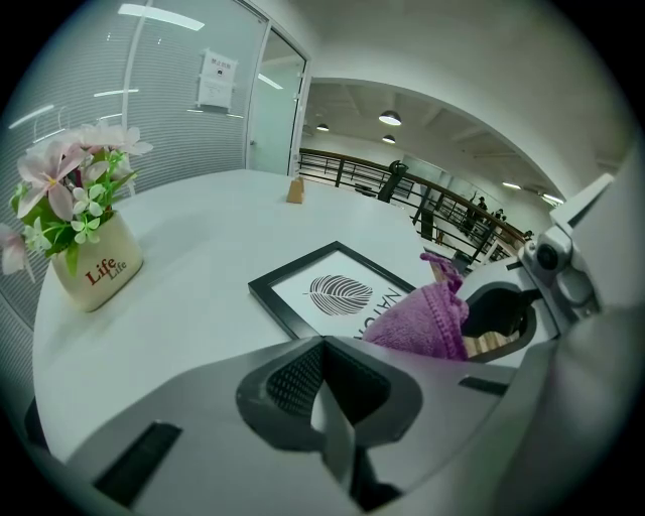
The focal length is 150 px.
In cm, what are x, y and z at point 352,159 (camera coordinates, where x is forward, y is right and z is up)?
(199.7, 45.0, 148.7)

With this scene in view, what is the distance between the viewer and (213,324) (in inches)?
4.46

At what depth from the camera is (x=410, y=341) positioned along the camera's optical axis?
0.073 m

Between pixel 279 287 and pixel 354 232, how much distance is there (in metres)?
0.216

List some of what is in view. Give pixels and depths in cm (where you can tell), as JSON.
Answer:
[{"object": "cloth", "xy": [423, 321], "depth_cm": 7.3}, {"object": "pot", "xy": [94, 265]}]

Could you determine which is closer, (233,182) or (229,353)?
(229,353)

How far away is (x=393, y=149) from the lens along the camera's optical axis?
3.807 m

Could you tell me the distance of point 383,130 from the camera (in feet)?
11.551

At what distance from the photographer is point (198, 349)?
0.092m

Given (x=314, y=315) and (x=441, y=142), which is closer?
(x=314, y=315)

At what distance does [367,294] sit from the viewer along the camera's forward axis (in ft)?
0.562

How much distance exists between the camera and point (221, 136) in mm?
982

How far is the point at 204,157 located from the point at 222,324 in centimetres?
152.3

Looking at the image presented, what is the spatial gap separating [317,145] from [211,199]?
5.295 metres

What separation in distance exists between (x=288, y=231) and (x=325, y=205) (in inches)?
8.41

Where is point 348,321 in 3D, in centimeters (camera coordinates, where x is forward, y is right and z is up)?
(13.8, 2.5, -6.0)

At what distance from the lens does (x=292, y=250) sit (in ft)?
0.734

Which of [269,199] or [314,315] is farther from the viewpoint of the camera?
[269,199]
